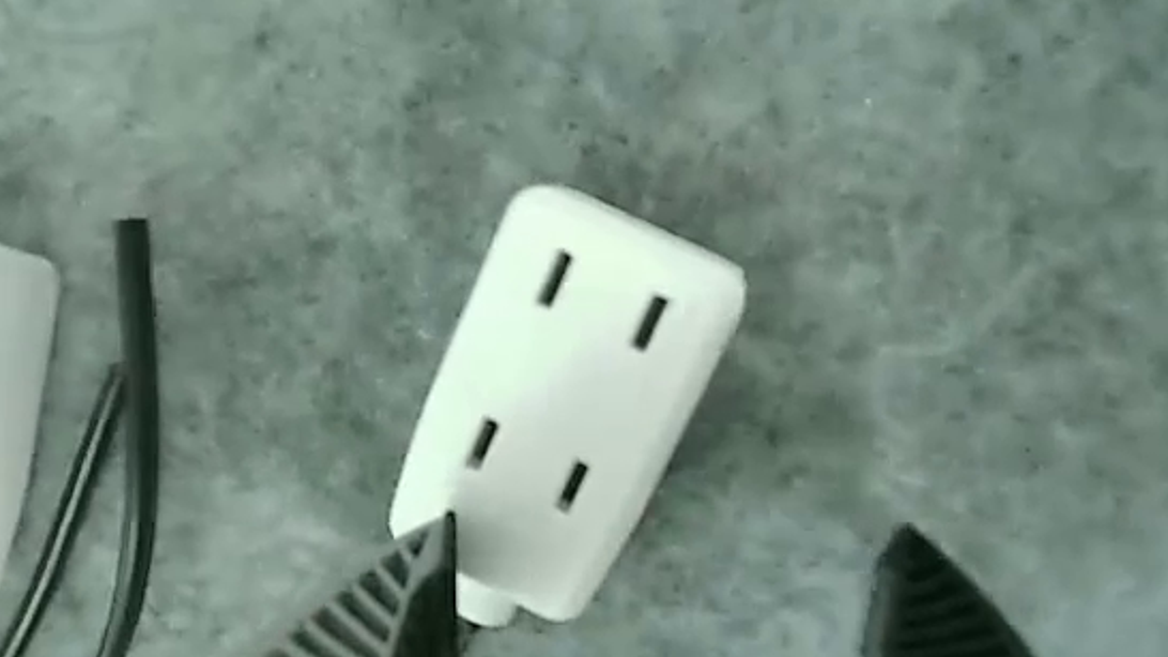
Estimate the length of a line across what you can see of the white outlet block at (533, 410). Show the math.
True span ≈ 3.0 cm
Edges: (439, 367), (663, 470)
Apparent span = √((663 − 439)² + (470 − 367)²) = 247 px
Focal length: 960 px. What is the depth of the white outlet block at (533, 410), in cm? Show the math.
Distance = focal length × true span ÷ apparent span = 960 × 3.0 ÷ 247 = 11.7 cm
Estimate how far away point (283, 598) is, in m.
0.139
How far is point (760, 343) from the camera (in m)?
0.133
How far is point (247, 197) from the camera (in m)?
0.135
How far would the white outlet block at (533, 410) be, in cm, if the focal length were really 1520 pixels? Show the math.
Distance = focal length × true span ÷ apparent span = 1520 × 3.0 ÷ 247 = 18.5 cm
